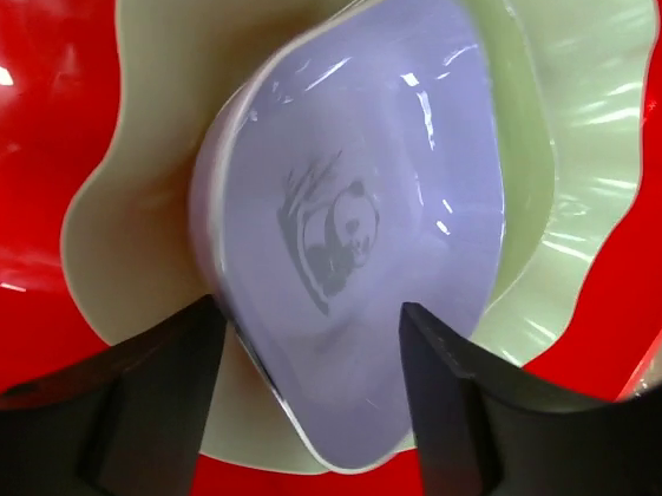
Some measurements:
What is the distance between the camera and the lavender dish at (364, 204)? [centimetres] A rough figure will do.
18 cm.
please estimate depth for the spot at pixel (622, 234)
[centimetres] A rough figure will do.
30 cm.
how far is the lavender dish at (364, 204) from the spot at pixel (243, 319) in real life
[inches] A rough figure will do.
3 in.
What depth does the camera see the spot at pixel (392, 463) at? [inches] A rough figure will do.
9 in.
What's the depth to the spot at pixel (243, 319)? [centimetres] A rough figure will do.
14 cm.
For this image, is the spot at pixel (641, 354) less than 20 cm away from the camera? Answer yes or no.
No.
